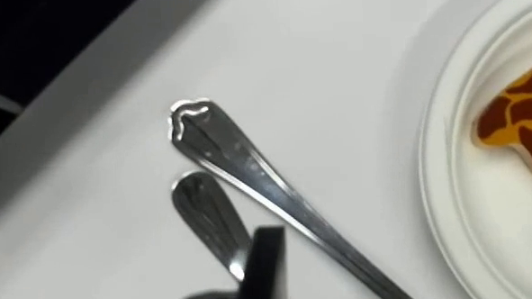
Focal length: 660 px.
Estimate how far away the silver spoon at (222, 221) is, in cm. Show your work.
True span ≈ 1.7 cm
Edge pixels: (198, 238), (236, 212)
Apparent span = √((236 - 198)² + (238 - 212)²) = 46 px
Depth = focal length × true span / apparent span = 660 × 1.7 / 46 = 24.4 cm
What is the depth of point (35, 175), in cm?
25.0
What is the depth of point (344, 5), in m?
0.257
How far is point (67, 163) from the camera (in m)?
0.251
